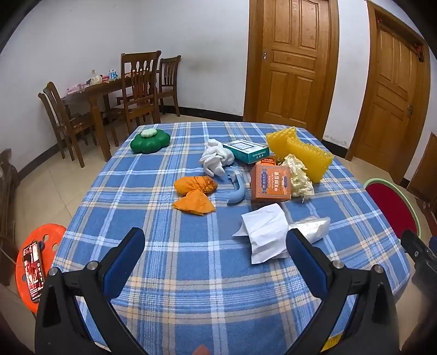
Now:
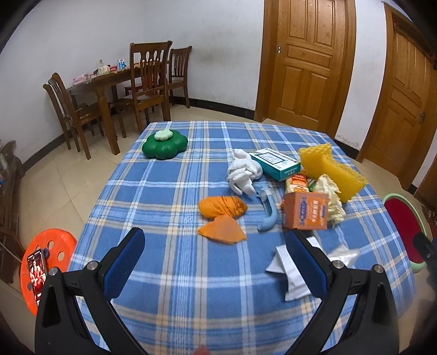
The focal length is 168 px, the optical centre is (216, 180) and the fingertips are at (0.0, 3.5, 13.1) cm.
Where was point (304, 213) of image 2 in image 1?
[265, 183]
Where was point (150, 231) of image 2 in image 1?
[133, 208]
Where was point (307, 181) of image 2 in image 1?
[277, 164]
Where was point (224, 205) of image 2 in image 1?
[195, 182]
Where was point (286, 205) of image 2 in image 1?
[252, 181]
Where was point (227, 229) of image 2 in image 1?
[198, 202]
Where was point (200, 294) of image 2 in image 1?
[172, 257]
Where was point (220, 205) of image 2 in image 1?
[192, 182]
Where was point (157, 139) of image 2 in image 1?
[143, 136]
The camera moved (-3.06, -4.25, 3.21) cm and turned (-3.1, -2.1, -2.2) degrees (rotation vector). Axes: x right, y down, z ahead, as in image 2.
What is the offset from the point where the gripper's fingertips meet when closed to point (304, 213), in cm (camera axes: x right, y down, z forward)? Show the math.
In image 1: (265, 183)
Lens distortion: too large to triangulate
Estimated depth ≈ 17.0 cm
Right of the camera ≈ 9.9 cm
Down from the camera ≈ 3.7 cm
From the fingertips = (right, down, depth) - fingertips = (9.9, 3.7, 17.0) - (0.0, 3.5, 13.1) = (9.9, 0.2, 3.9) cm
Is that point where the fingertips would close? no
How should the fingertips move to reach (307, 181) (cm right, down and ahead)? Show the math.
In image 1: (277, 164)
Lens distortion: large, but it has little effect on this depth
Corrected for the turn = (277, 164) rotated by (3.1, 2.1, 2.2) degrees = (285, 157)
Parallax in y = 157 - 181 = -24 px
Pixels from centre = 157 - 180 = -23 px
Depth = (focal length × move down - pixels from centre × move ahead) / parallax = (168 × (-4.25) - (-23) × 3.21) / (-24) = (-714 - (-73.83)) / (-24) = -640.17 / (-24) = 26.7 cm
Right of the camera ≈ 16.1 cm
Down from the camera ≈ 0.1 cm
From the fingertips = (right, down, depth) - fingertips = (16.1, 0.1, 26.7) - (0.0, 3.5, 13.1) = (16.1, -3.4, 13.6) cm
Is that point where the fingertips would close? no
